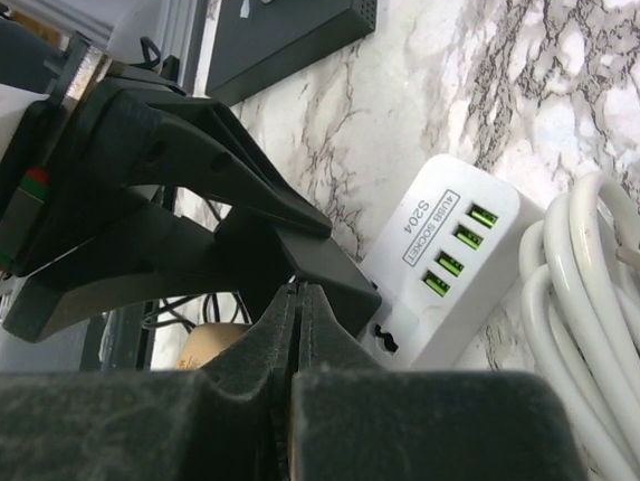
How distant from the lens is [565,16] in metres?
0.191

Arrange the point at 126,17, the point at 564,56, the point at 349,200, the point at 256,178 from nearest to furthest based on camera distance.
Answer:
the point at 256,178 < the point at 564,56 < the point at 349,200 < the point at 126,17

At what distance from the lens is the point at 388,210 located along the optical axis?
0.770 feet

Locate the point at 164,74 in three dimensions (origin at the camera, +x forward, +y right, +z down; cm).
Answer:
(48.1, -17.2, -18.3)

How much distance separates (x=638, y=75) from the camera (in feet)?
0.543

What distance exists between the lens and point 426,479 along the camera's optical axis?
0.029m

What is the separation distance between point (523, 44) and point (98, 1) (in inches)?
27.29

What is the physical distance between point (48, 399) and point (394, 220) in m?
0.169

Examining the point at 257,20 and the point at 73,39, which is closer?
the point at 73,39

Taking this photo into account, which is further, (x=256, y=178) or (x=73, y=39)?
(x=256, y=178)

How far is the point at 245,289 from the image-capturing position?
181mm

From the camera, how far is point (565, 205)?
13.5 cm

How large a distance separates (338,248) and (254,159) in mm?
57

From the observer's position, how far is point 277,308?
0.117m

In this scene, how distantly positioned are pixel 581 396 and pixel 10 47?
0.198 metres

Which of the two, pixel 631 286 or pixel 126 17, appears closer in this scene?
pixel 631 286

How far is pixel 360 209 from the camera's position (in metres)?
0.248

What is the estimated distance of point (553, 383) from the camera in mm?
124

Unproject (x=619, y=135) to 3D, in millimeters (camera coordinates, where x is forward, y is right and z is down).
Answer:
(165, 115, -40)

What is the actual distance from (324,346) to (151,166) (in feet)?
0.233

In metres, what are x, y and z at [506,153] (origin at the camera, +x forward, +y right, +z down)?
(0.195, 0.084, -0.039)

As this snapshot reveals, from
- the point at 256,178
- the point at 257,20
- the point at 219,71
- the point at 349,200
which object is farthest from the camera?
the point at 219,71

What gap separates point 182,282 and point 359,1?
20.2 centimetres
